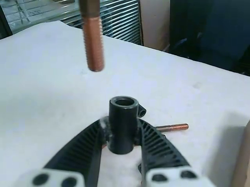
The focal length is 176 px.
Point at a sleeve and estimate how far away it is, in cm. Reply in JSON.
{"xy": [123, 117], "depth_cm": 11.0}
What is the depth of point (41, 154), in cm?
25.4
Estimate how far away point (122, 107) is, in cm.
10.8
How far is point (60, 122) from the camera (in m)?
0.30
